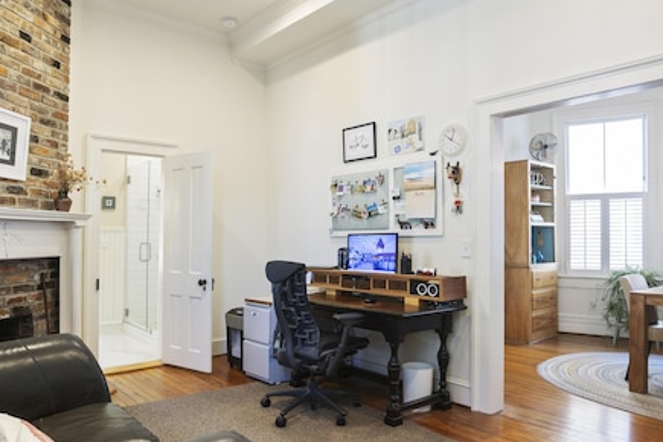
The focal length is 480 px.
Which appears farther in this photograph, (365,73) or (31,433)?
(365,73)

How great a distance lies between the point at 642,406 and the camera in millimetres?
3641

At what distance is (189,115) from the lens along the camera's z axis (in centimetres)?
504

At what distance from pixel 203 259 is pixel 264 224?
119cm

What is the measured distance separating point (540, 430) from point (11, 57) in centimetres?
435

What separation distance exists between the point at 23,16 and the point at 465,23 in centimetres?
320

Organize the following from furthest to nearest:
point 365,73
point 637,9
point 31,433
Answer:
point 365,73, point 637,9, point 31,433

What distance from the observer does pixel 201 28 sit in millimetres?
5110

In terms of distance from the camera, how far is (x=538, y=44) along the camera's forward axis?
3325 mm

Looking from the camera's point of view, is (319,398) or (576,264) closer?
(319,398)

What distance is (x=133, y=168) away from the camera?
6.28m

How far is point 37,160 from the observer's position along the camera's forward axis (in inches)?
138

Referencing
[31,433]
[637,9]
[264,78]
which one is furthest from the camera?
[264,78]

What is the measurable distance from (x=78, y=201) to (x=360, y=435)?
3100mm

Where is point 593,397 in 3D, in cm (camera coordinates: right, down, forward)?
(204, 138, 387)

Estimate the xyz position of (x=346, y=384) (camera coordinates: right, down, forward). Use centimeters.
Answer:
(13, 142, 416)

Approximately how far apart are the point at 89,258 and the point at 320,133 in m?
2.49

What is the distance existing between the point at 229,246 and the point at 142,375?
5.26 feet

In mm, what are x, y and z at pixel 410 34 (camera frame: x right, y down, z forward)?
(635, -1517, 4083)

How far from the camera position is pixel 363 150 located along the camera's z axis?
443 centimetres

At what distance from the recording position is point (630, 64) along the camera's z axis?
2.88m

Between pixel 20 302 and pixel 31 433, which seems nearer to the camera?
pixel 31 433

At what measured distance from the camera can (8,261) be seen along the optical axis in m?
3.15
